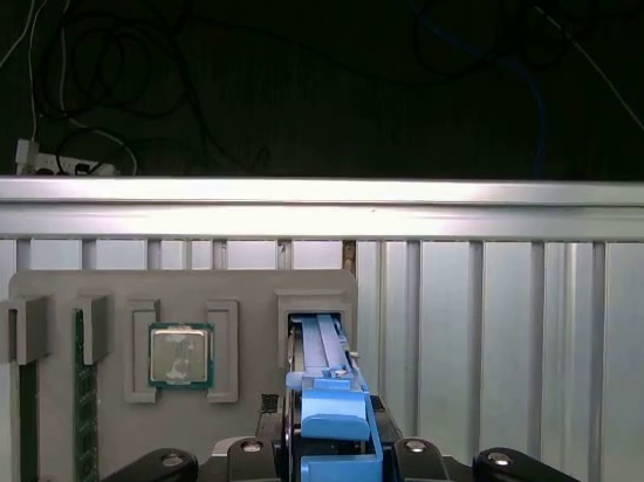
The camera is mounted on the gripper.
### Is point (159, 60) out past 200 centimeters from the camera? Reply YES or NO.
NO

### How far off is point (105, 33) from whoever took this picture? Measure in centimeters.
The depth is 106.7 centimeters.

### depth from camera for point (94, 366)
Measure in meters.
0.263 meters from the camera.

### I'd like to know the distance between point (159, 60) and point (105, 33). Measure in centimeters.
They're about 14.4 centimeters apart.

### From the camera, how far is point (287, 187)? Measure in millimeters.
Close to 283 millimeters.

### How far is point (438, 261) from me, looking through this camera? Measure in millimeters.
Roughly 291 millimeters from the viewpoint.

